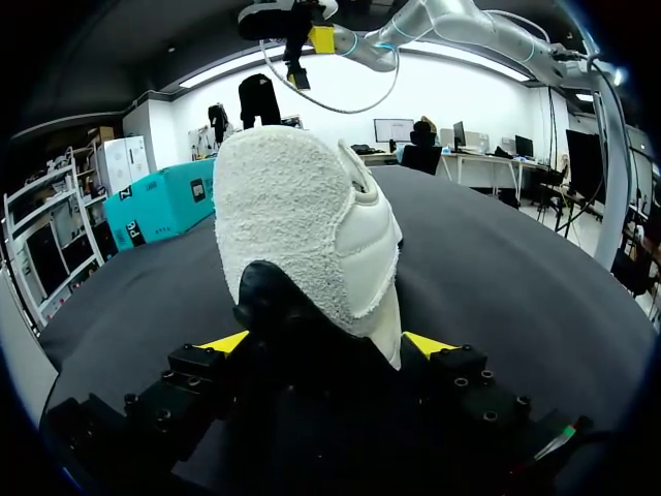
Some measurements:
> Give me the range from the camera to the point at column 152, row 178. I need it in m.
0.332 m
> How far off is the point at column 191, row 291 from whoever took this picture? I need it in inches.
7.7 in
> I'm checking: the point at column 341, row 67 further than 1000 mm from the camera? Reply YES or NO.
YES
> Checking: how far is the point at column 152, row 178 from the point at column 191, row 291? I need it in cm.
33.6 cm
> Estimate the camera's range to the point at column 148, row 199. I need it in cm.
35.2 cm
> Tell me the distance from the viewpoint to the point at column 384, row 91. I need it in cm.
248.6 cm
